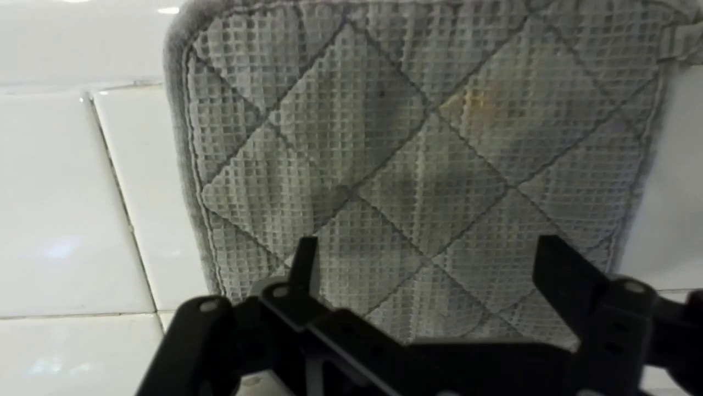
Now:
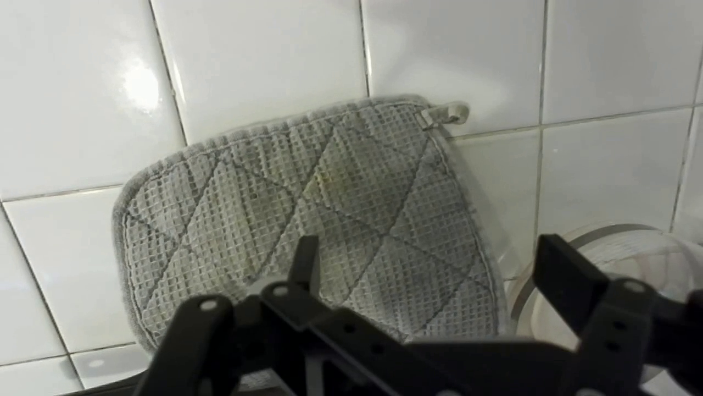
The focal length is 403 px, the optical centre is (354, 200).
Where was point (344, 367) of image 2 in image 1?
on the gripper
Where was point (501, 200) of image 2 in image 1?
hidden
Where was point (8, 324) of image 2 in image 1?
out of view
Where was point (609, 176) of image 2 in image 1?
hidden
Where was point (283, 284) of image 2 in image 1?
on the gripper
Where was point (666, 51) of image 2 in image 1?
out of view
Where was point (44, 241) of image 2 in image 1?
out of view
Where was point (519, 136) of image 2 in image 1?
hidden
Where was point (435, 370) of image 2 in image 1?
on the gripper
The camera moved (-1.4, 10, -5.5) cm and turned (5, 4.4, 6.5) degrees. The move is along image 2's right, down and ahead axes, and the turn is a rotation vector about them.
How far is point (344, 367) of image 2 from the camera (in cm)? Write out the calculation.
In image 1: it moves with the camera, so can't triangulate
Depth by eye ~ 8.4 cm
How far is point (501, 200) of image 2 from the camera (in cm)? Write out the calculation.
In image 1: hidden, so can't triangulate
Depth by eye ~ 27.6 cm
